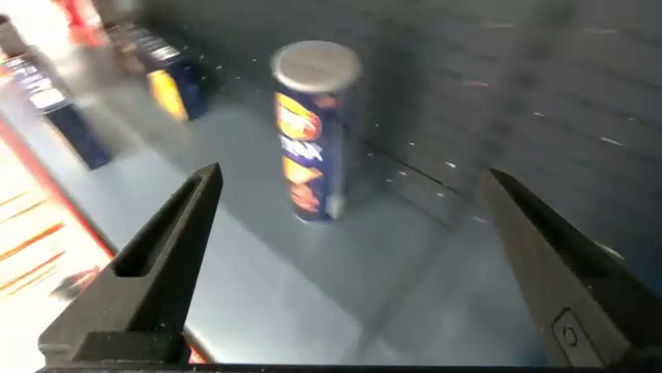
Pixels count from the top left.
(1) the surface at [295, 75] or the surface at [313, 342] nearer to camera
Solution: The surface at [295, 75].
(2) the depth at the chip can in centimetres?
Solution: Approximately 29.3 cm.
